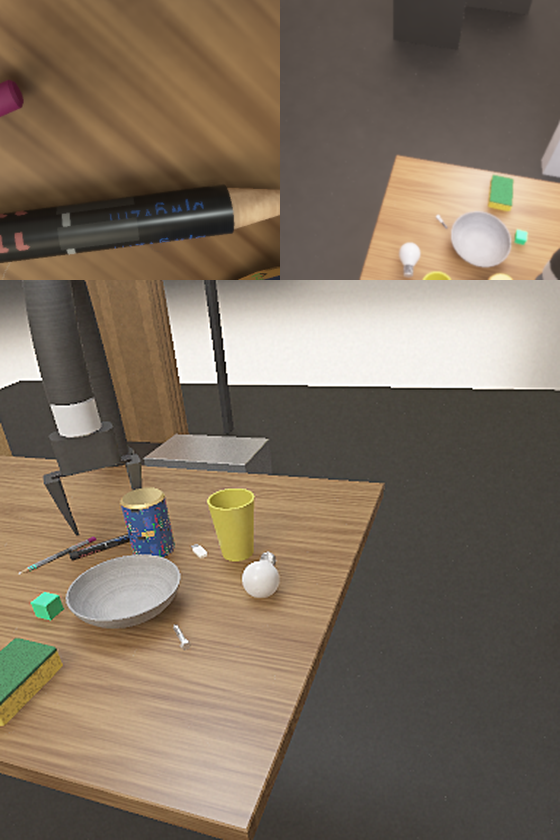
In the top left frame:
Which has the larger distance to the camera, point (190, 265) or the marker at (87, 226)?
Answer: Point (190, 265).
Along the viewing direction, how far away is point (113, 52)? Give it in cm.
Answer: 14.8 centimetres.
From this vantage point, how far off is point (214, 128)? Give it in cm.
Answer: 16.1 centimetres.
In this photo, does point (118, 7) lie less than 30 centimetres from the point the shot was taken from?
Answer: Yes.
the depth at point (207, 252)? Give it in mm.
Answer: 179 millimetres.
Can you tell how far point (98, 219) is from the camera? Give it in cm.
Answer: 15.4 centimetres.
